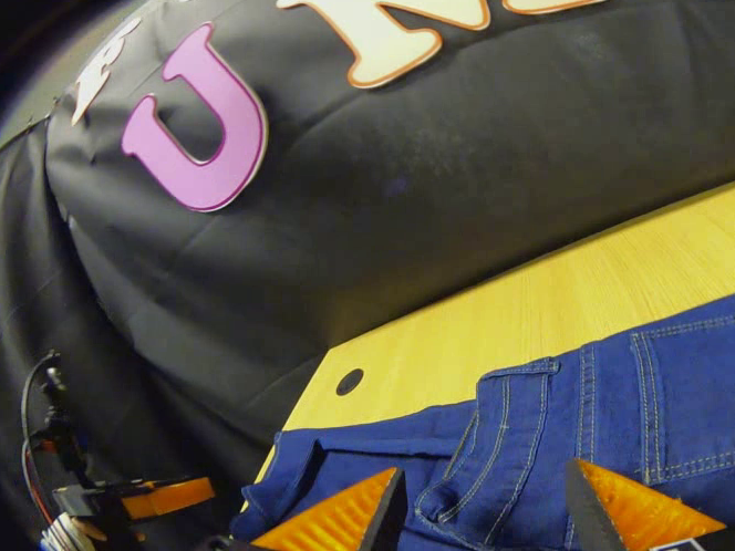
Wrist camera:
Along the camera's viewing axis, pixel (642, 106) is 0.284 meters out.
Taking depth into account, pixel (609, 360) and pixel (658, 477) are 0.103 meters apart.
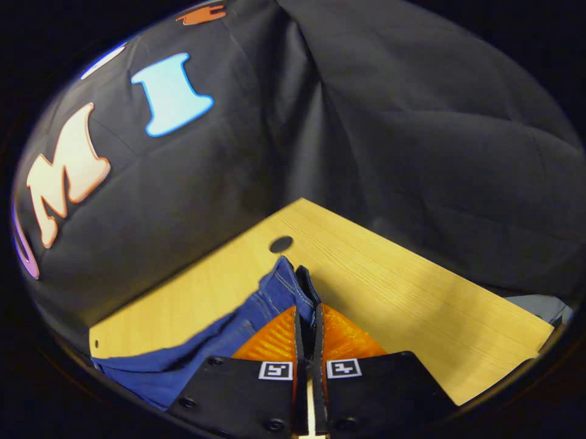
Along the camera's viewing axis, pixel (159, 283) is 0.429 meters out.
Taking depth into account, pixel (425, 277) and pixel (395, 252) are 0.070 meters apart.
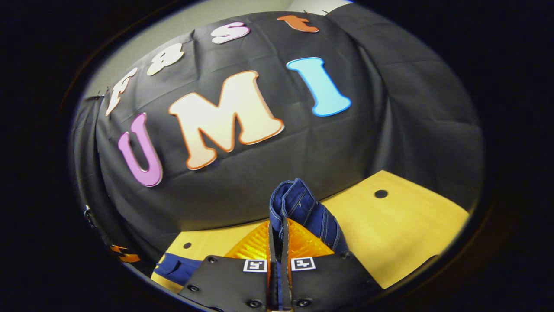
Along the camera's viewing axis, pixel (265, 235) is 0.098 meters out.
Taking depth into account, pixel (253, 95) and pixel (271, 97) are 0.063 meters apart.
